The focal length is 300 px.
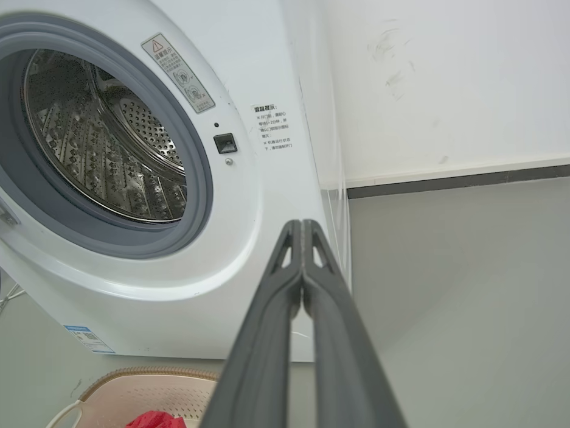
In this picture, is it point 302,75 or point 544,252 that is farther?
point 544,252

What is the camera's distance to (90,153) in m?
0.592

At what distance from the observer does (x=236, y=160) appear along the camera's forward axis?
35.2cm

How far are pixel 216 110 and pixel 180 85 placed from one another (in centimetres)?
4.3

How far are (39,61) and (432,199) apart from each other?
967 mm

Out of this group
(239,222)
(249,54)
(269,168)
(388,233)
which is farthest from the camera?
(388,233)

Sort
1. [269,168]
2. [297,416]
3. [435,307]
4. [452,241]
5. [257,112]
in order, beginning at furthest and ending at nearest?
[452,241], [435,307], [297,416], [269,168], [257,112]

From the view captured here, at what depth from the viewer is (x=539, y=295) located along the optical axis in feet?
1.930

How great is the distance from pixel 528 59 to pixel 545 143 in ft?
0.824

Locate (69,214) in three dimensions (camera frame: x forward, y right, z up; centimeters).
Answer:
(50.3, -35.8, 0.0)

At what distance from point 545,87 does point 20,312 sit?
65.28 inches

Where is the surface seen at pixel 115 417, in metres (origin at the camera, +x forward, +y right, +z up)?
(0.529, -0.299, -0.359)

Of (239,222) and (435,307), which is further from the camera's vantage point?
(435,307)

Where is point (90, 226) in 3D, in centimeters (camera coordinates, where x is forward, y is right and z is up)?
(50.9, -32.5, -2.1)

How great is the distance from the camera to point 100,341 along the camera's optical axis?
66.8 cm

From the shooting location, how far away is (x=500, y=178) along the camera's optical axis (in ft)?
2.892

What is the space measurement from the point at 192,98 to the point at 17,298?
3.777 feet

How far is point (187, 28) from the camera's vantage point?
259 mm

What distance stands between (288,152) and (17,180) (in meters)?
0.422

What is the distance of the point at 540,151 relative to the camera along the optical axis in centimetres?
81.6

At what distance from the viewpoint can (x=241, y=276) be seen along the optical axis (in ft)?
1.457

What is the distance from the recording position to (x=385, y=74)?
777mm

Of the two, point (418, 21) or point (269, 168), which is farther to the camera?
point (418, 21)
